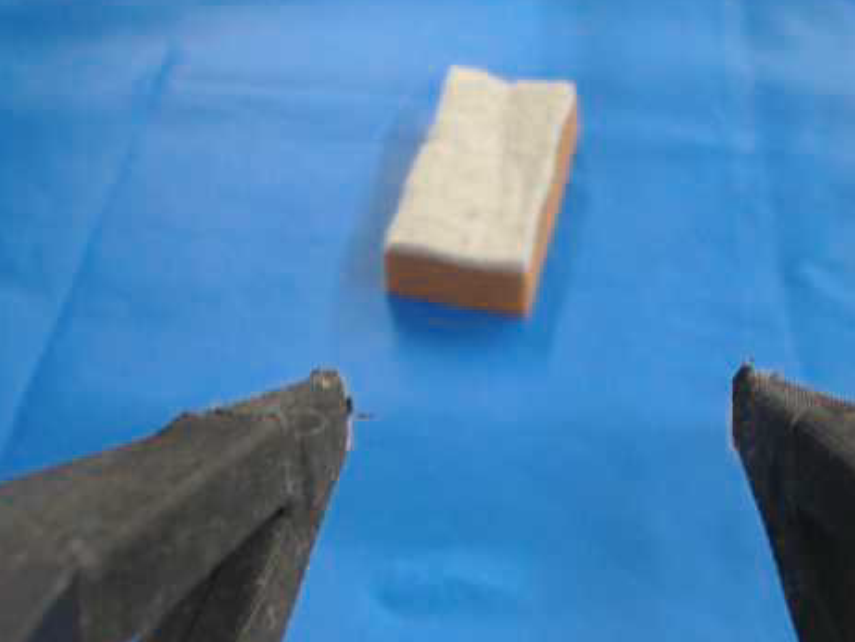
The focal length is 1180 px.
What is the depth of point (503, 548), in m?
0.389
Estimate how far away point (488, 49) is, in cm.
55.2
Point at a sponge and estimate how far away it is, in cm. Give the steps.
Position in the image: (486, 193)
Edge pixels: (410, 169), (559, 211)
Size in pixels = √((559 - 410)² + (211 - 169)²) = 155 px
Real size ≈ 6.1 cm
Depth = focal length · real size / size in pixels = 1180 · 6.1 / 155 = 46.4 cm
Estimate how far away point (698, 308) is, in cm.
45.6
